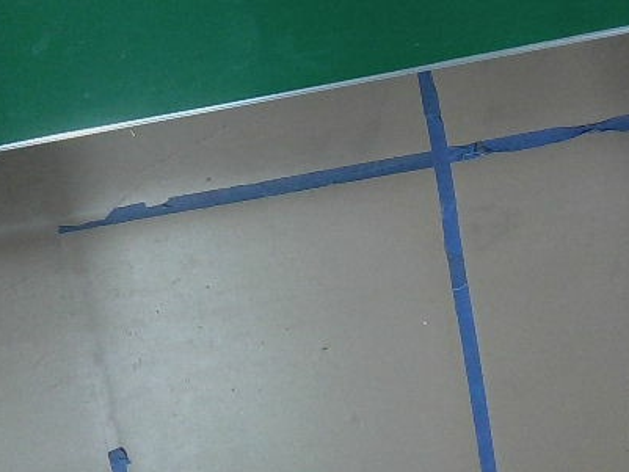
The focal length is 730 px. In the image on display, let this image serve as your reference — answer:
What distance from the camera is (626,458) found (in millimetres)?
470

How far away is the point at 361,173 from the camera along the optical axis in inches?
18.02

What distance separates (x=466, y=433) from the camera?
0.477m

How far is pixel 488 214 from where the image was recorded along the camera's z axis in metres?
0.456

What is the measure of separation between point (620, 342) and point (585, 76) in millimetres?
172

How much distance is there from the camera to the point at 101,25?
0.385 meters

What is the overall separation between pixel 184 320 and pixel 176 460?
0.323 feet

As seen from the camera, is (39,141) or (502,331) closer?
(39,141)

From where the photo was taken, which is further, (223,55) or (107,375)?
(107,375)

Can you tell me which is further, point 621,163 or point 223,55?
point 621,163

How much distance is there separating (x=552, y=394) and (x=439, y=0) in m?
0.262

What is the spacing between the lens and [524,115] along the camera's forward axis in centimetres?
44.6

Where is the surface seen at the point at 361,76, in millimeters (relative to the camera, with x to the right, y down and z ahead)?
(25, -83, 378)

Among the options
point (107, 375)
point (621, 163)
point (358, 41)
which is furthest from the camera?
point (107, 375)

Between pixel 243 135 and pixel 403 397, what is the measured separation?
20.0cm

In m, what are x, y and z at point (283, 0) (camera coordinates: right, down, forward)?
(-0.016, -0.121, 0.377)

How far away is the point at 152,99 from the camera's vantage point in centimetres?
38.7

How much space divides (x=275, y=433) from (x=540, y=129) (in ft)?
0.863

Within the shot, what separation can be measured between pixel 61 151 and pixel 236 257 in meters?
0.130

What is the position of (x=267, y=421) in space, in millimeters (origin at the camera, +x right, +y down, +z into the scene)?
(-31, 124, 487)

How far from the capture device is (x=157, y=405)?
19.34 inches

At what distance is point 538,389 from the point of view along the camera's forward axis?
0.469 meters

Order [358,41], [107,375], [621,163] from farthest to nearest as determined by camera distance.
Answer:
[107,375]
[621,163]
[358,41]
